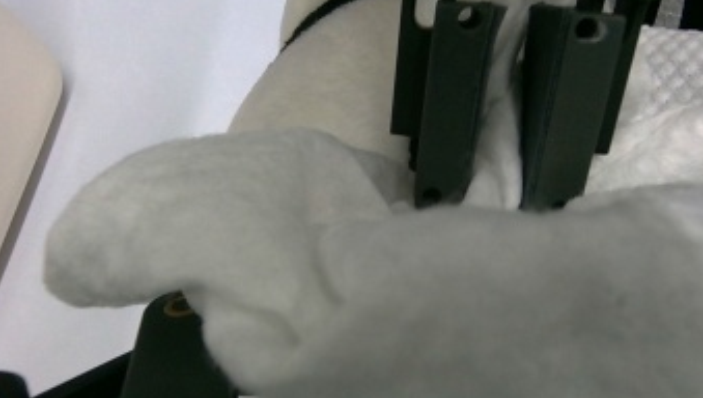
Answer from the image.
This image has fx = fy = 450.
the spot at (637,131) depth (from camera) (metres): 0.07
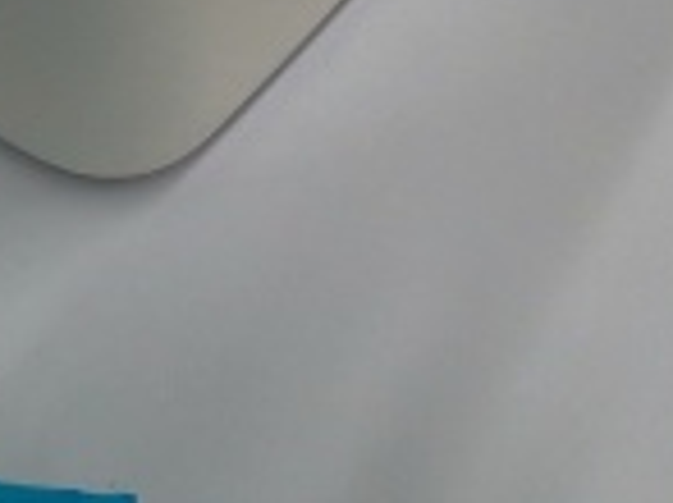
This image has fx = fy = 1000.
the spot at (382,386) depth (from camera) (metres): 0.24
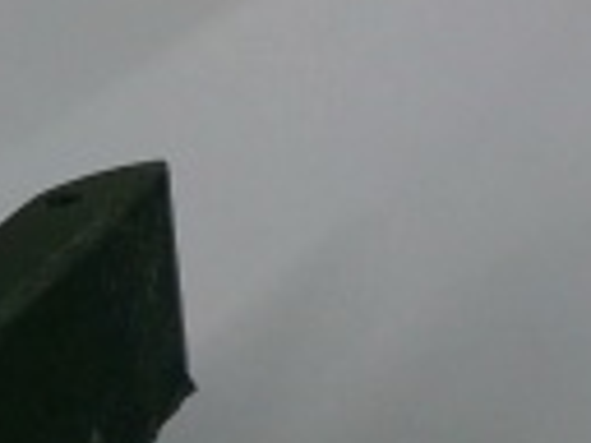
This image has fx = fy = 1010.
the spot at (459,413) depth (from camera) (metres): 0.16
